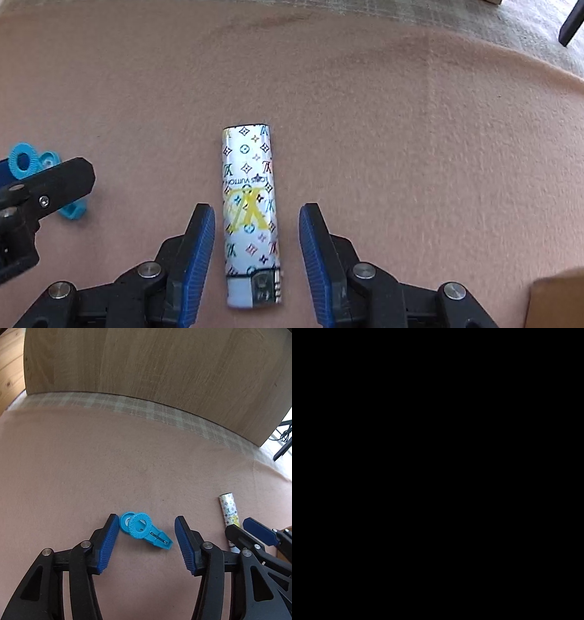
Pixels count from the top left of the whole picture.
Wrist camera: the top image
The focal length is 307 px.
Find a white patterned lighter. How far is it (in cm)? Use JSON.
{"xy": [252, 216], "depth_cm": 12.5}
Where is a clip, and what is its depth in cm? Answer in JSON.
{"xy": [32, 162], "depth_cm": 13.3}
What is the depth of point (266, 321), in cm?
11.5
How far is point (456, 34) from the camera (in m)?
0.161
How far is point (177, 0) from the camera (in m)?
0.200
